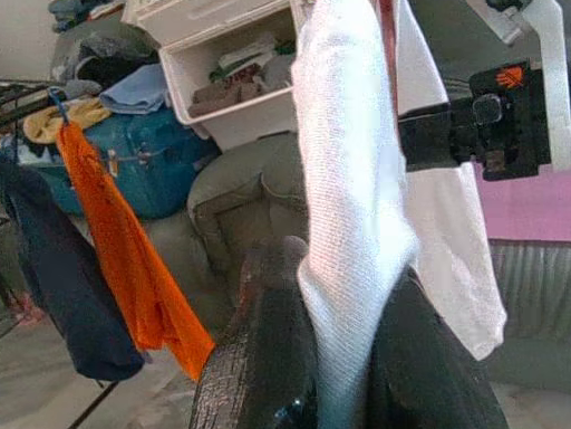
Taking depth into account, pixel (471, 158) and pixel (352, 427) are 220 millimetres apart.
The distance of pixel (170, 327) from pixel (363, 377) is about 839 millimetres.
In terms of distance to the camera, between pixel (352, 427) and pixel (173, 163) the larger belongs to pixel (173, 163).
Between pixel (363, 377) and pixel (281, 50), the greater distance from the camera belongs to pixel (281, 50).
Measured from the camera, the farther of pixel (329, 411) and pixel (471, 158) is pixel (471, 158).
The distance between the lens and pixel (170, 327) is 845 millimetres.
